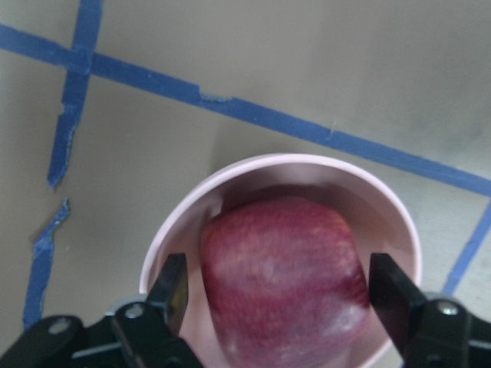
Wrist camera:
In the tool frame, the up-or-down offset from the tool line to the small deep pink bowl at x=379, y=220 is 11 millimetres up.
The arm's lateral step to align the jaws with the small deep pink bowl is 57 millimetres right.
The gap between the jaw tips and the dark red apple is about 14 millimetres.
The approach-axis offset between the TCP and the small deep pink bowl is 39 millimetres.
